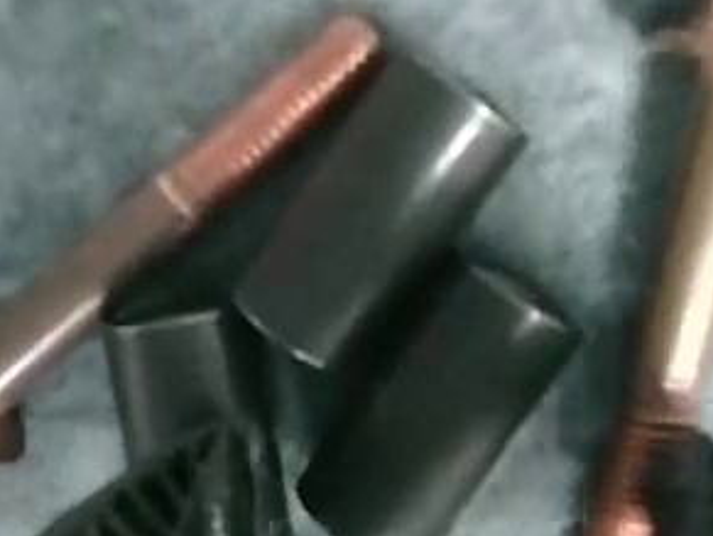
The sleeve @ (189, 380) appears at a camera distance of 12.3cm.
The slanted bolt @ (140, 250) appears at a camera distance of 12.7cm.
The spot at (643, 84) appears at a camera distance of 12.5cm.
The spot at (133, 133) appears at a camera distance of 13.4cm.
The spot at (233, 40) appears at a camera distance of 13.1cm.
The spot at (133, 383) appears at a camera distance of 12.5cm.
